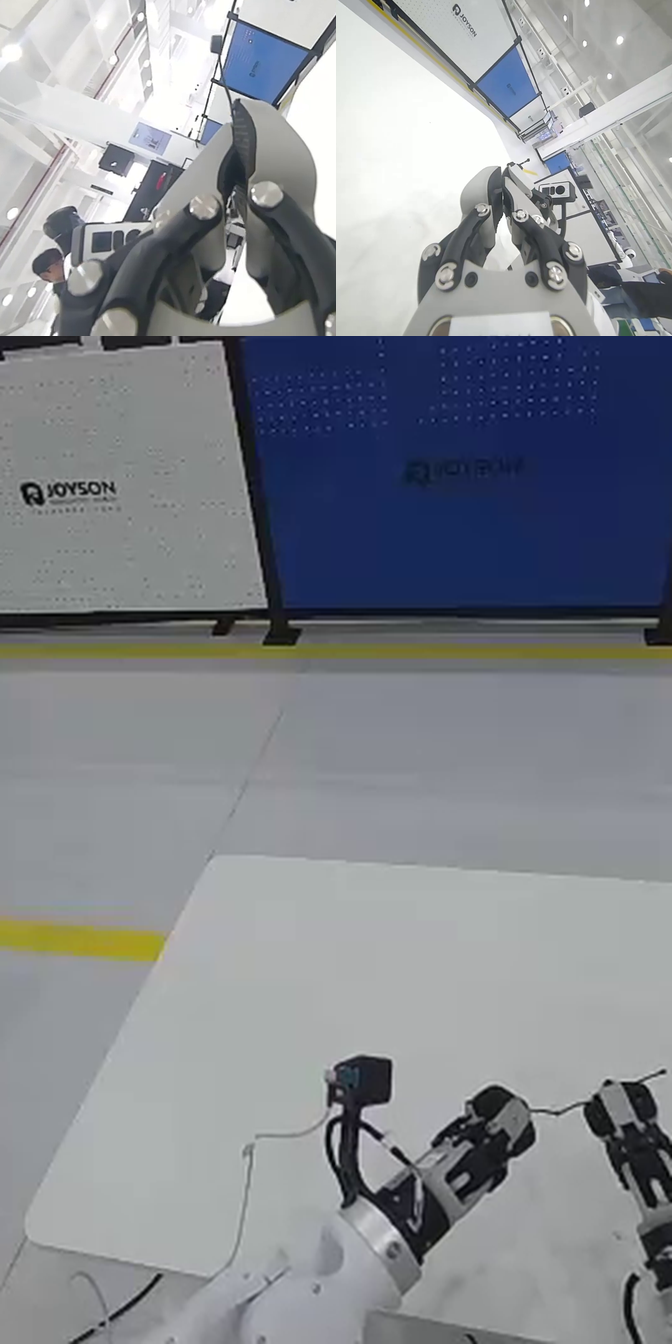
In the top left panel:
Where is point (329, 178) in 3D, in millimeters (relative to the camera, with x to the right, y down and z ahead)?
(206, 13, 350)

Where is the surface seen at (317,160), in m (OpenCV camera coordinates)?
(0.223, -0.011, 0.410)

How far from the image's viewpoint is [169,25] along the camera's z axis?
349.41 inches

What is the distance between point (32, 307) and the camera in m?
9.63

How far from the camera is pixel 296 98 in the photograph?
681 millimetres

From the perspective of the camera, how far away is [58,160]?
30.362 feet

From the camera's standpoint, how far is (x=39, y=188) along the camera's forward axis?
361.47 inches

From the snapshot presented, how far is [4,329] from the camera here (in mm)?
9554

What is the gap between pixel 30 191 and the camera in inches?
369.37

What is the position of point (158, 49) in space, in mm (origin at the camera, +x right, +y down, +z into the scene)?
(-167, -3552, 8904)

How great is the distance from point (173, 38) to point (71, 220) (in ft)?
27.13

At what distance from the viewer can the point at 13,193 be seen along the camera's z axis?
8920mm

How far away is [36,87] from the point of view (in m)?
6.53
